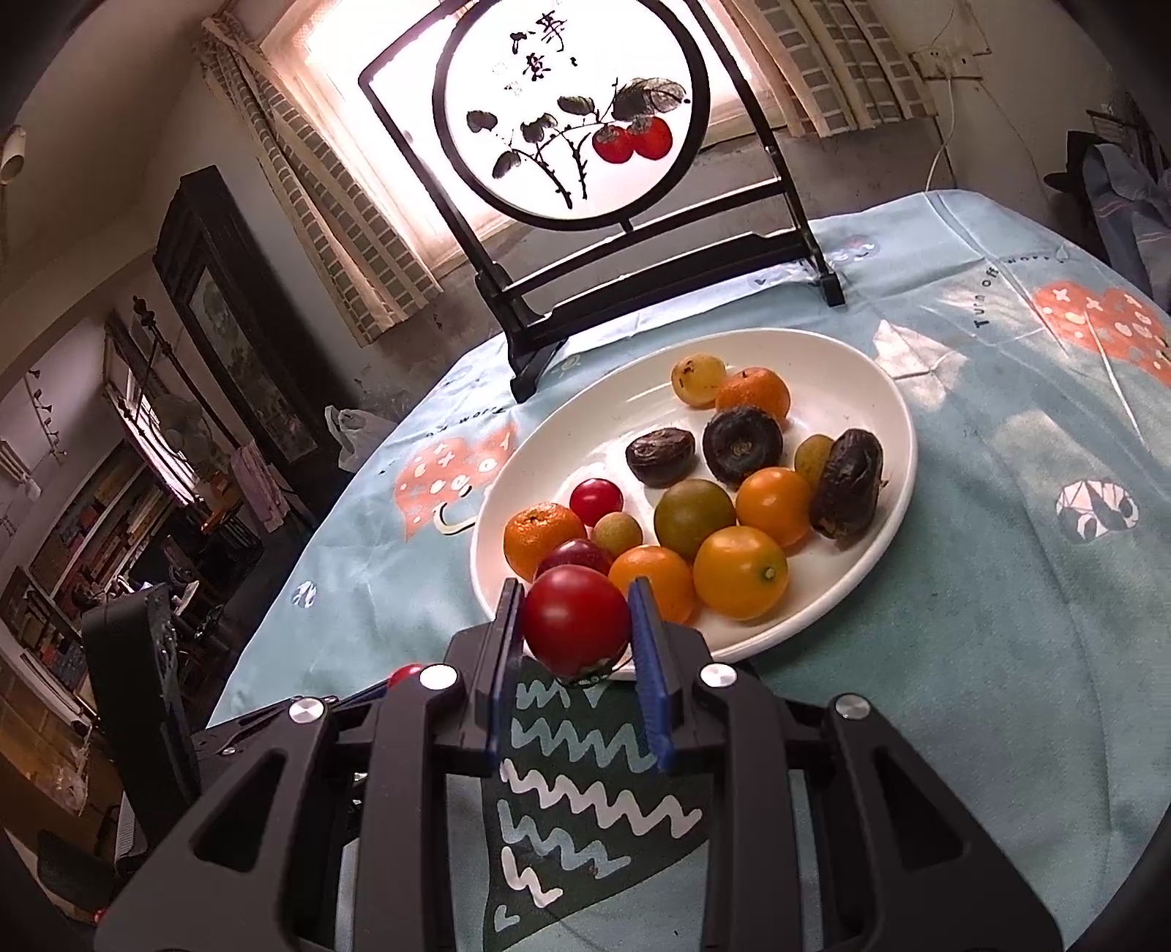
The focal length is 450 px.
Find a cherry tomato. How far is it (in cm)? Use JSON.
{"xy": [575, 619], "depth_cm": 11.0}
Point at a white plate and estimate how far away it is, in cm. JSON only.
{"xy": [839, 388], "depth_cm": 23.1}
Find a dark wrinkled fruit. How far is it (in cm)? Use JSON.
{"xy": [843, 507], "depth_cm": 14.9}
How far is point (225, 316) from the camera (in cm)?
121.3
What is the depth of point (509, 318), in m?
0.50
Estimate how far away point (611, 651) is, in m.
0.11
